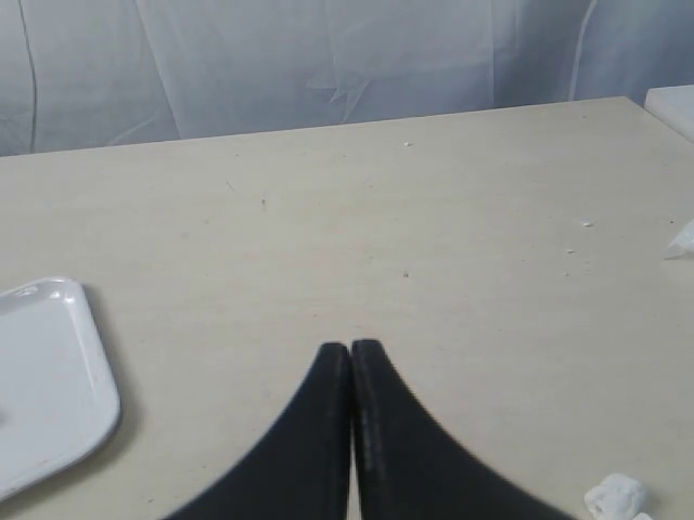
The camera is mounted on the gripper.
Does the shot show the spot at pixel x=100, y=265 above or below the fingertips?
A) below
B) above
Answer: B
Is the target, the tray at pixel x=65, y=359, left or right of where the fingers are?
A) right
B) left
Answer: B
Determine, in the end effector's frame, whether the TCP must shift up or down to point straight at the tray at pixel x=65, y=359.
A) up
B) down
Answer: B
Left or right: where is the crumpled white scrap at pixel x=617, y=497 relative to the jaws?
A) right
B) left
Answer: A
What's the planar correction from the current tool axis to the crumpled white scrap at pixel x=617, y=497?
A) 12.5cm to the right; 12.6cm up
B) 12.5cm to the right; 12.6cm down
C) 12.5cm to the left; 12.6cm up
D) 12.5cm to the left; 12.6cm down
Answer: B
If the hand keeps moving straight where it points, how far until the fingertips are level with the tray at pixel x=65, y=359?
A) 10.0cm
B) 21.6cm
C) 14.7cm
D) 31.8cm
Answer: B
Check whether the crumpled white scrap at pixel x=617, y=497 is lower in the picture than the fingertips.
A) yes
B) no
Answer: A
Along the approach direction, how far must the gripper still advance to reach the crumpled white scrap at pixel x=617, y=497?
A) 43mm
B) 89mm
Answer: B
